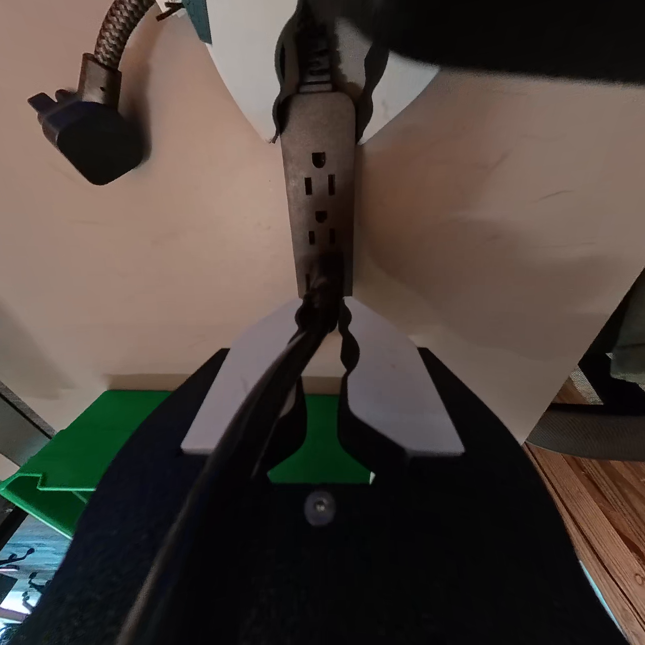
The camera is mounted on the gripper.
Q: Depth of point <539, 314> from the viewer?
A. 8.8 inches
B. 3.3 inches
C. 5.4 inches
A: A. 8.8 inches
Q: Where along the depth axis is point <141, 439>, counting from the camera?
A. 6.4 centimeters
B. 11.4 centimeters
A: A. 6.4 centimeters
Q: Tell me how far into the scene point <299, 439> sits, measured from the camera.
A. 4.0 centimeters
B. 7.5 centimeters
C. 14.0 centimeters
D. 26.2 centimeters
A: B. 7.5 centimeters
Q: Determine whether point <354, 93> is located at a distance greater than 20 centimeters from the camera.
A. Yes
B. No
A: B. No
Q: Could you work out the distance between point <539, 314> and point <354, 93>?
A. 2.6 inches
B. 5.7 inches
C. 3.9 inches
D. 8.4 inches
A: D. 8.4 inches
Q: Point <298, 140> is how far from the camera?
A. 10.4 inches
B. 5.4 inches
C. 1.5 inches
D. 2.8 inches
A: B. 5.4 inches
